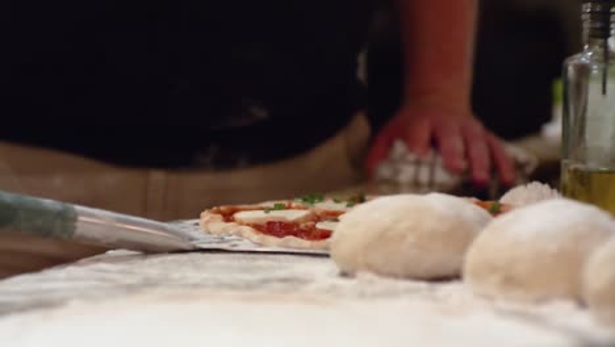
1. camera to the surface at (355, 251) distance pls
Roughly 99.7 cm.
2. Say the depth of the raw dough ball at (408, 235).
Roughly 97.8 cm.
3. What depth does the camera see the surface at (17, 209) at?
Roughly 101.2 cm.
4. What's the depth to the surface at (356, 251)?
Roughly 99.6 cm.
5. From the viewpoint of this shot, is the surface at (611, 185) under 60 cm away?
No.
